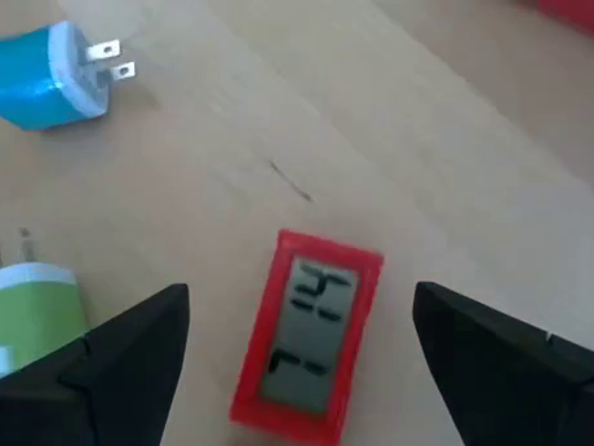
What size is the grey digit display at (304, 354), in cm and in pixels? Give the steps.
True size ≈ 4.5 cm
Endpoints: (291, 405), (327, 265)
Size in pixels = √((327 - 291)² + (405 - 265)²) = 145 px
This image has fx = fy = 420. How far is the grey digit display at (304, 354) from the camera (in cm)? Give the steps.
Depth = focal length · true size / size in pixels = 420 · 4.5 / 145 = 13.0 cm
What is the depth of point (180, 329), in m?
0.097
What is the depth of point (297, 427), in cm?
12.7
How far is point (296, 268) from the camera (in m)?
0.139
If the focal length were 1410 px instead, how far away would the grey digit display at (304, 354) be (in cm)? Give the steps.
Depth = focal length · true size / size in pixels = 1410 · 4.5 / 145 = 43.8 cm
